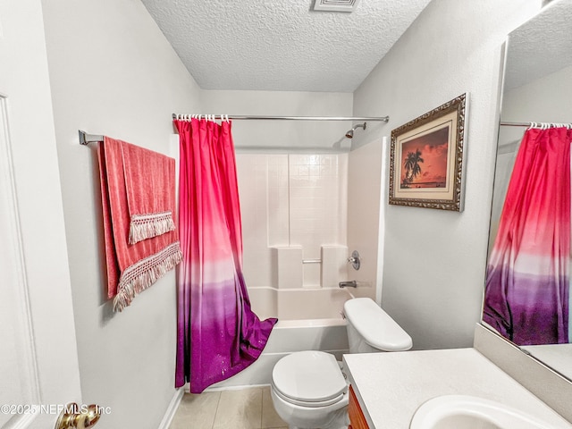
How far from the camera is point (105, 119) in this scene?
0.91 meters

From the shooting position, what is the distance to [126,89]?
3.44 ft

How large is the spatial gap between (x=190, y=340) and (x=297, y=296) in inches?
43.0

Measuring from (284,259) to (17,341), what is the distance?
2.01m

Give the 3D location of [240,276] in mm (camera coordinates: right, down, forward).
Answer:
(-335, 460, 1710)

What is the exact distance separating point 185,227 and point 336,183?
5.02 ft

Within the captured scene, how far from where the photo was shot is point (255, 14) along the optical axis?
4.07 ft

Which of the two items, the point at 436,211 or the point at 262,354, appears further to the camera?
the point at 262,354

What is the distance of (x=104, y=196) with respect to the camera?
854mm

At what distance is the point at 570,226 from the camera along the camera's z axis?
628 millimetres

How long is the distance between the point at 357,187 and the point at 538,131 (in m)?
1.43

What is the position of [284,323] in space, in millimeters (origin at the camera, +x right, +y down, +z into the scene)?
(-10, 822, 1732)

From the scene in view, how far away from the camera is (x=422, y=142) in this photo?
125cm

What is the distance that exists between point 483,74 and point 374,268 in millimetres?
1251

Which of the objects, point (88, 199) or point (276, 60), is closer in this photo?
point (88, 199)

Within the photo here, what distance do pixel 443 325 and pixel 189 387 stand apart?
1705mm

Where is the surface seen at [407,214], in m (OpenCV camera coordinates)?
(0.73, 0.00, 1.38)

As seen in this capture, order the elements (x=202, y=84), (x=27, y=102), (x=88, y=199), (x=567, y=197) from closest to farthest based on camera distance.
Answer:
(x=27, y=102), (x=567, y=197), (x=88, y=199), (x=202, y=84)

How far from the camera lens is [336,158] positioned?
2.38 m

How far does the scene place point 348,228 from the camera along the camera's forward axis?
239cm

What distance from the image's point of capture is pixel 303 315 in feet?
7.77

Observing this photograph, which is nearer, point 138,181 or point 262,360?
point 138,181

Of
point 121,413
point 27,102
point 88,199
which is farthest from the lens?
point 121,413
